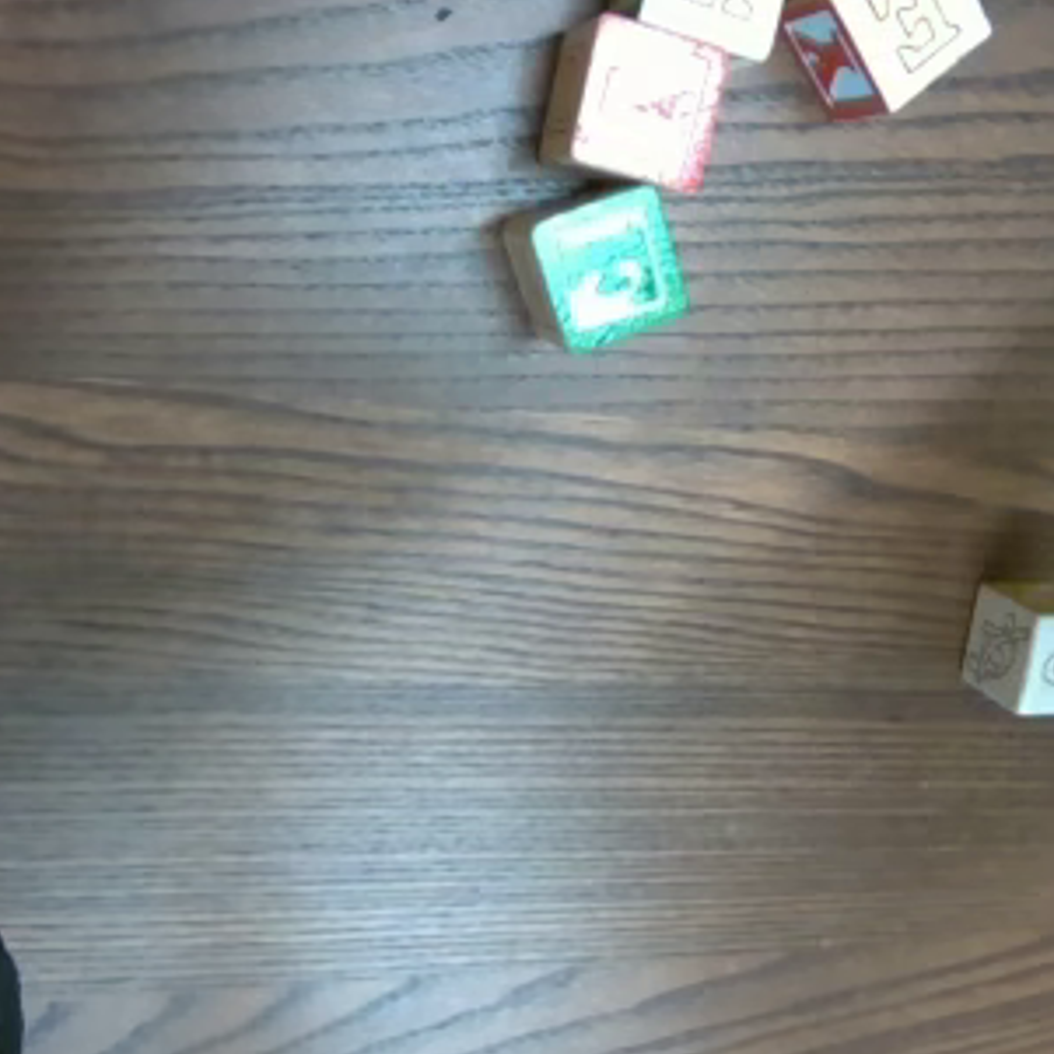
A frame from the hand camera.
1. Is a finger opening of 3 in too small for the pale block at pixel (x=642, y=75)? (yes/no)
no
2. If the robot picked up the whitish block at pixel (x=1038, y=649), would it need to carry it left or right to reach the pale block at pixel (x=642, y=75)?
left
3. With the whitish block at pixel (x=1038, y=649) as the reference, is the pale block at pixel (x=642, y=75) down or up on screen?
up
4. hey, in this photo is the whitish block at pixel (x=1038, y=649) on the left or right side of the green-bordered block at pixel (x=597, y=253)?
right
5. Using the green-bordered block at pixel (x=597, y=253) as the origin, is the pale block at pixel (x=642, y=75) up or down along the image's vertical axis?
up
